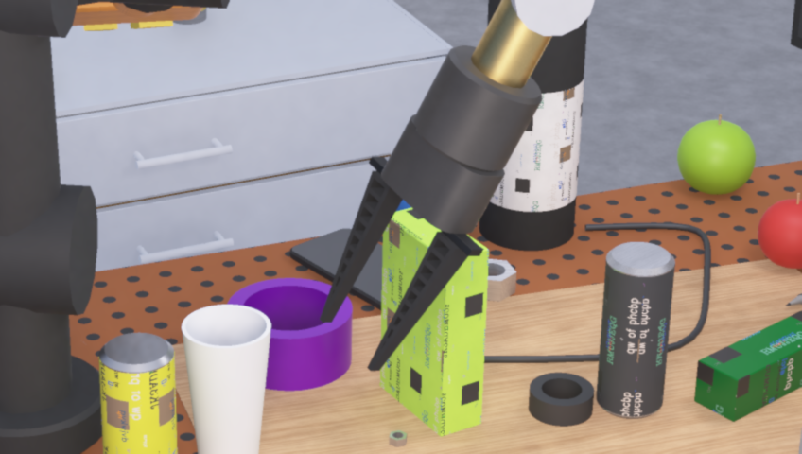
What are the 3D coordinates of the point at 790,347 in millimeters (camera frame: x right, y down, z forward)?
(312, 97, 1770)

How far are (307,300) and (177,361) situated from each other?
11.9 cm

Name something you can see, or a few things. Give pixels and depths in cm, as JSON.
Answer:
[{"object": "cup", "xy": [227, 376], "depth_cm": 162.0}, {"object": "nut", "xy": [397, 439], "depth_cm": 169.4}]

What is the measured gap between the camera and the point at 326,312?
1582mm

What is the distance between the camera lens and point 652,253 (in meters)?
1.71

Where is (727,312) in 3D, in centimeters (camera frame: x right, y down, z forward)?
(28.1, 7.4, 190.0)

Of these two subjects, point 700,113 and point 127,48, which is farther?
point 700,113

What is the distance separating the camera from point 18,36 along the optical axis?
4.995 feet

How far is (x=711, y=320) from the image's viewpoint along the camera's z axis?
6.193ft

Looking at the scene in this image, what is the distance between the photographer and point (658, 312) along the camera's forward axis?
1698 mm

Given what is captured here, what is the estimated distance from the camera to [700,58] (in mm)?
4524

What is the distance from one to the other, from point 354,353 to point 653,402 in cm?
25.5

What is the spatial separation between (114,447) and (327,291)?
303 millimetres

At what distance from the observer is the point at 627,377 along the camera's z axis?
172.0 cm

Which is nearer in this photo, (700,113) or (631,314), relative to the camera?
(631,314)

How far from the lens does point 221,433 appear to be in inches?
64.88

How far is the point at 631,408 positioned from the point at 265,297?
1.042 feet
